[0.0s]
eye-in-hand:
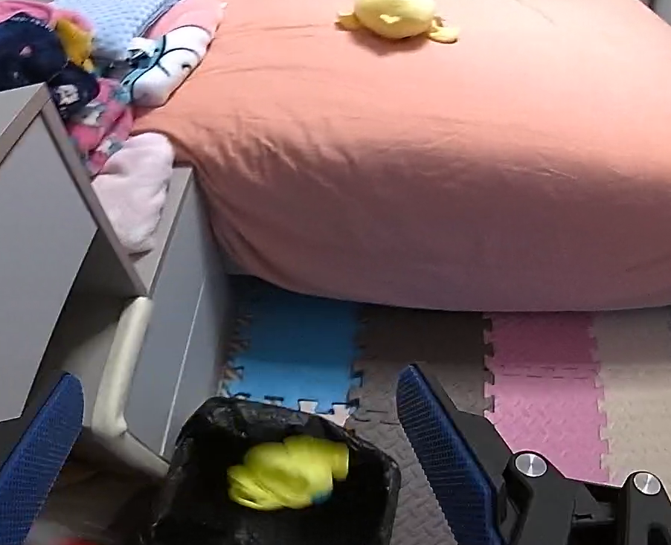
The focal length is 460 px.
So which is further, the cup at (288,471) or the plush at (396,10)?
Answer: the plush
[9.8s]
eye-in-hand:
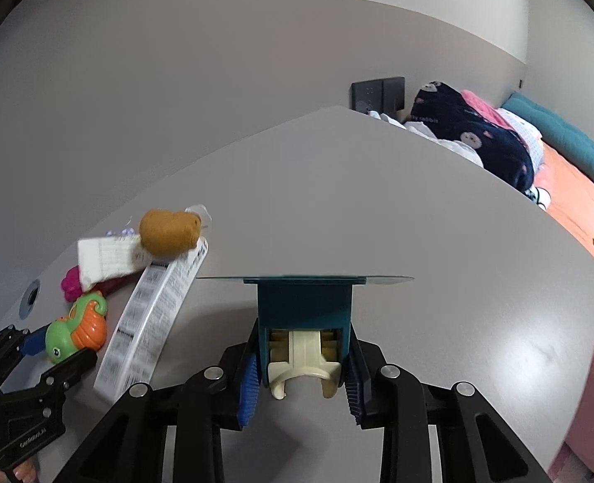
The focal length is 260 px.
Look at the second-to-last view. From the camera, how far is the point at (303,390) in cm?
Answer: ~94.6 centimetres
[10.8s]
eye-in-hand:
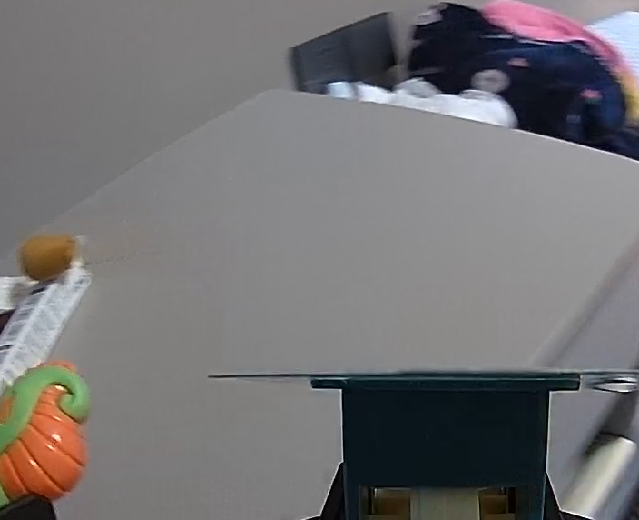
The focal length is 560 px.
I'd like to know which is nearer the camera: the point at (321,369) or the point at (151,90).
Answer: the point at (321,369)
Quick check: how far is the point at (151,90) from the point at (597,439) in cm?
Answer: ~61.7 centimetres
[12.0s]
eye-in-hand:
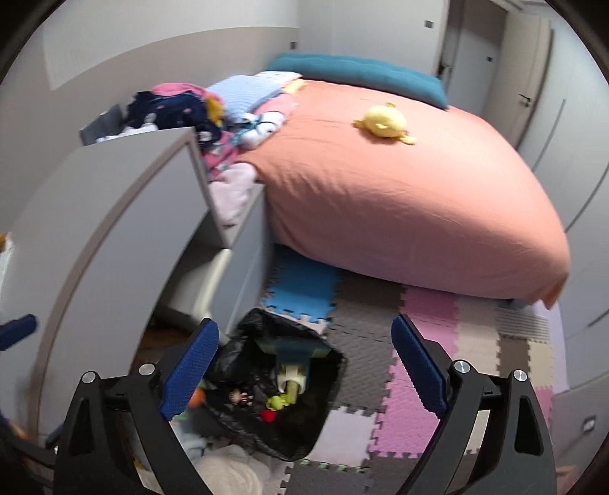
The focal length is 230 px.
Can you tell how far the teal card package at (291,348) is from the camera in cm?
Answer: ~69.8 centimetres
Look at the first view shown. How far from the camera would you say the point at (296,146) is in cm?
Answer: ~72.8 centimetres
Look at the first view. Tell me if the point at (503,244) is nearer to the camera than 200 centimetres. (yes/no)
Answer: yes
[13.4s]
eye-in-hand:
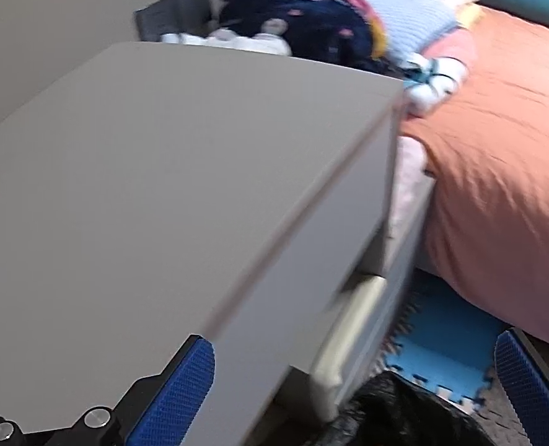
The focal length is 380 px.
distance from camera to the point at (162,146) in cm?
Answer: ~31.1 centimetres
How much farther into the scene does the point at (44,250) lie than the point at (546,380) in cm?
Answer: ~18.1 centimetres
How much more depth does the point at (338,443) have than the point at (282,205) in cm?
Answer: ~33.3 centimetres
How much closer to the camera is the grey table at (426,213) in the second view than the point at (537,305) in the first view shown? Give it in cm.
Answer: 75.0 centimetres
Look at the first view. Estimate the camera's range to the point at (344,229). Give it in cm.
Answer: ~81.4 centimetres
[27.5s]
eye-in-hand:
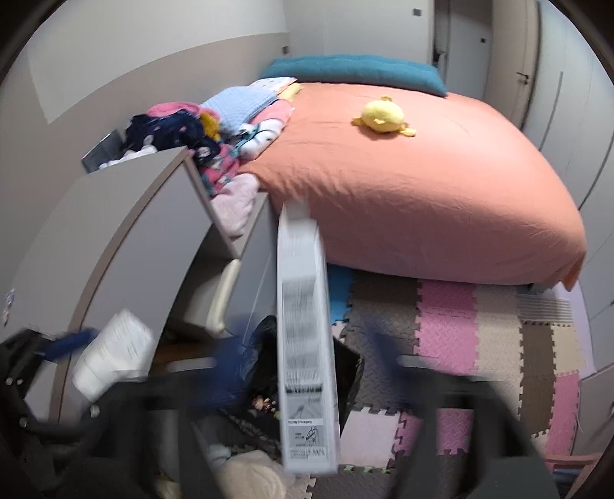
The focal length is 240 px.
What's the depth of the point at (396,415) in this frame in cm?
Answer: ~65.5 centimetres
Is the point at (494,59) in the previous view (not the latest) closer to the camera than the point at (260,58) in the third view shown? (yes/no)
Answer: no
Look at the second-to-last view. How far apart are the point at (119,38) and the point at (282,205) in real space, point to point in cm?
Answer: ~52.6 centimetres
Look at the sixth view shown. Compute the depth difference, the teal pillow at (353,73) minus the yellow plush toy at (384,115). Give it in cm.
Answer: ~51.4 centimetres
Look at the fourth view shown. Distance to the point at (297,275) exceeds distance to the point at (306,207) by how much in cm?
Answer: ~27.2 centimetres
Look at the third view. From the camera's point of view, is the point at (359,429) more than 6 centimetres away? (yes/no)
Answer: yes
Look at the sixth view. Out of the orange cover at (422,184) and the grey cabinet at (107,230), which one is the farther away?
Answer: the orange cover
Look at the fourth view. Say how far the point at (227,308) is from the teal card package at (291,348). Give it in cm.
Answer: ~24.0 centimetres
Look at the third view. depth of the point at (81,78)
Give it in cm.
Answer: ~52.5 centimetres
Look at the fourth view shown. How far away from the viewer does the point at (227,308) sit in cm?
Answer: ~62.0 centimetres
